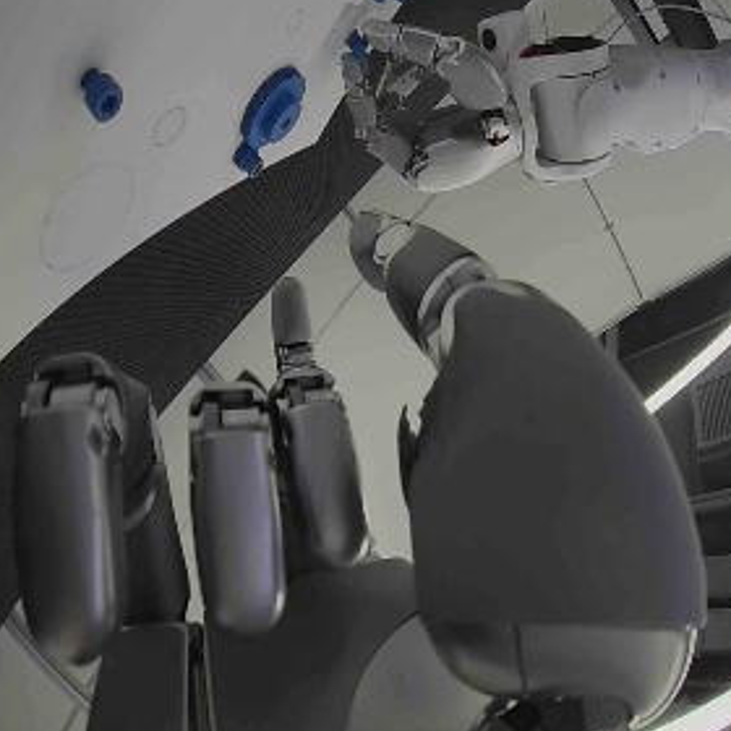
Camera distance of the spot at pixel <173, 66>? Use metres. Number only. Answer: 0.143
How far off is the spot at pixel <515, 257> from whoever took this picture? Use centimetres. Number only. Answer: 131.8
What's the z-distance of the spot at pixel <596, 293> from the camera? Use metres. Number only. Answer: 1.357
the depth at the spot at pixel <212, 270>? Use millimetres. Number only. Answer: 460
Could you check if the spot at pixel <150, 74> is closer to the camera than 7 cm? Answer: Nope
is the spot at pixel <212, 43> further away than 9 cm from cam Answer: Yep
